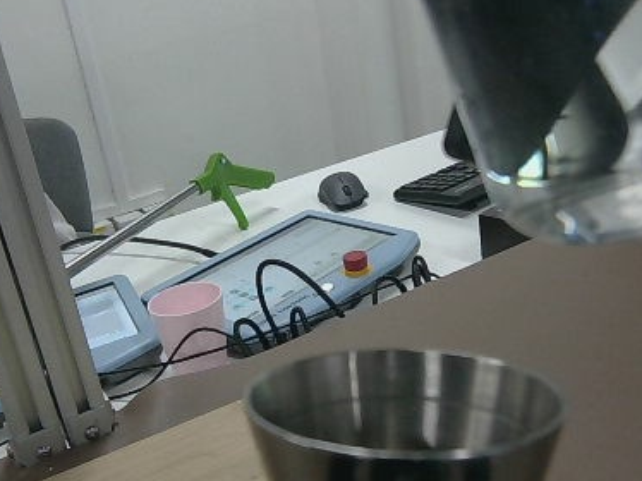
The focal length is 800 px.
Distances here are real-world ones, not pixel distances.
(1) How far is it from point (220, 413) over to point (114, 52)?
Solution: 211.7 centimeters
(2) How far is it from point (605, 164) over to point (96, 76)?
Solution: 246.3 centimeters
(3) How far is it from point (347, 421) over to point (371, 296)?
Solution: 71.6 centimeters
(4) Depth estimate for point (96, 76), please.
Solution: 244.8 centimeters
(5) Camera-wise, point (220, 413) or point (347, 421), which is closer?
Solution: point (347, 421)
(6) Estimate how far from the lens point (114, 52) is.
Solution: 245.6 centimeters
